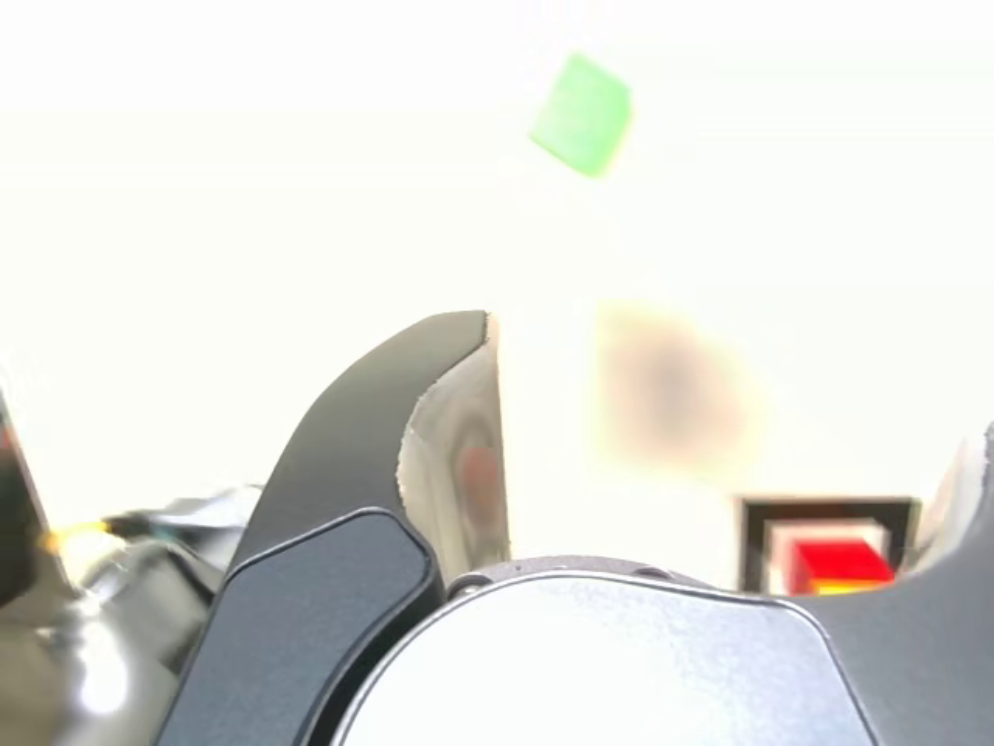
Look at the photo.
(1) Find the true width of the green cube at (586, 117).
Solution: 4.0 cm.
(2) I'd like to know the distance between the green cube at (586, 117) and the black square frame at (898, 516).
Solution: 28.3 cm.
